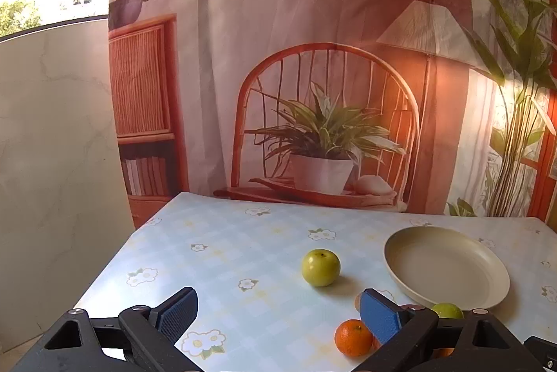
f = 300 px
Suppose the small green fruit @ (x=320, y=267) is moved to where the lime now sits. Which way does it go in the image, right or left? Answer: right
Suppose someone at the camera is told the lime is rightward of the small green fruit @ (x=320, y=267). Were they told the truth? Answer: yes
